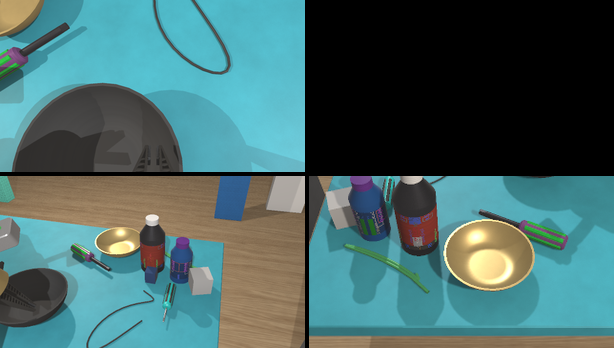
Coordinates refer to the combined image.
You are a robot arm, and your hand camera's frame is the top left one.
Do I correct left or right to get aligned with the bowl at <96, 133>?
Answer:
Should be left.
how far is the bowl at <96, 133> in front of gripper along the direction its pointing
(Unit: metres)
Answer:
0.060 m ahead.
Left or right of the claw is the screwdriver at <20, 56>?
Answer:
For the screwdriver at <20, 56>, it's left.
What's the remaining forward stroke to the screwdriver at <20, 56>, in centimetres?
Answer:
Approx. 10.7 cm.
